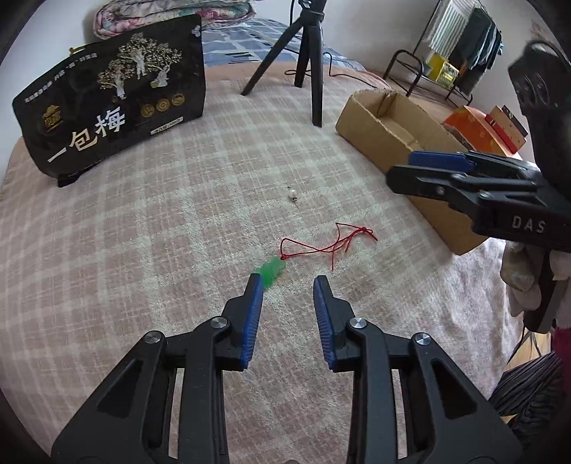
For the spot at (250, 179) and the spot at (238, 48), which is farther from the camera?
the spot at (238, 48)

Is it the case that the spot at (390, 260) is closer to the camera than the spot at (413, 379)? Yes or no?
no

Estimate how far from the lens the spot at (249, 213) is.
approx. 8in

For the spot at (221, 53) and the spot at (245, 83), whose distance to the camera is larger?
the spot at (221, 53)

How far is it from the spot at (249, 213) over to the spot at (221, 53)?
approx. 21in

